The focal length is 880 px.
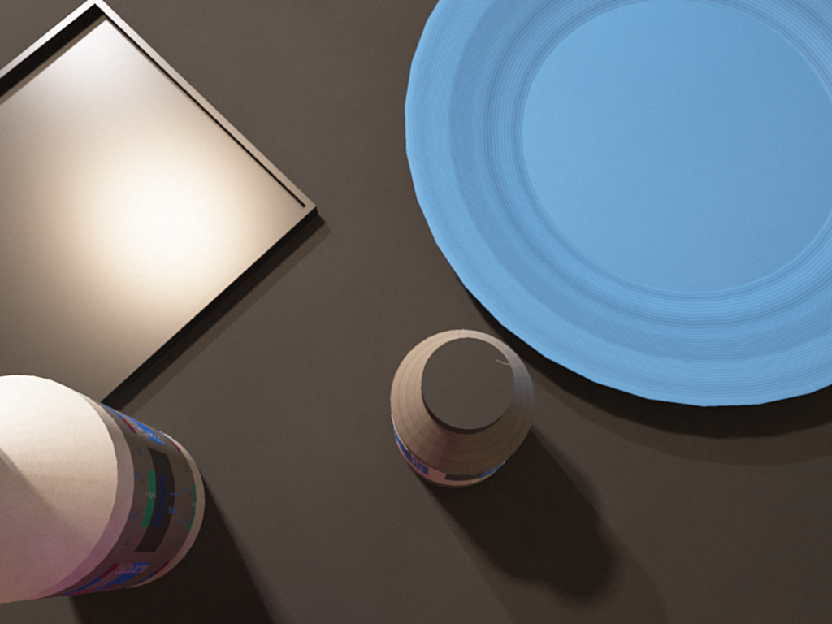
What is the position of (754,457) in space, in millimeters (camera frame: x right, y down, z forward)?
(147, 63, 382)

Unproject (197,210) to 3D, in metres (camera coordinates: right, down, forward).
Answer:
(-0.102, -0.047, 0.409)

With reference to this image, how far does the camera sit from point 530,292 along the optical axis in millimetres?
385

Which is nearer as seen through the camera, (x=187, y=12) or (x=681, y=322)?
(x=681, y=322)

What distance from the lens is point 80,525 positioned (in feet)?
0.839

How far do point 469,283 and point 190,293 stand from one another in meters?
0.126

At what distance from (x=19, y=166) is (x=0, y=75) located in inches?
1.80

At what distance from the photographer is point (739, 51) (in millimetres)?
430

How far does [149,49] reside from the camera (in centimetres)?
42.3

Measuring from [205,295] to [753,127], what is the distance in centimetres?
26.9

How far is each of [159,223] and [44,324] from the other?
68 mm

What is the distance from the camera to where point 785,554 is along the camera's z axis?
1.217ft

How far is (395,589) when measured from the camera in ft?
1.205

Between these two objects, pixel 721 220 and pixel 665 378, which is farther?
pixel 721 220

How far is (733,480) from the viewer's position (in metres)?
0.379

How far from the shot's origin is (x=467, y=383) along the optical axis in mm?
283

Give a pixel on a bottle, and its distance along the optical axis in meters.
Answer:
[461,407], 0.281 meters

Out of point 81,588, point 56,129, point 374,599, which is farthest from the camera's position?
point 56,129
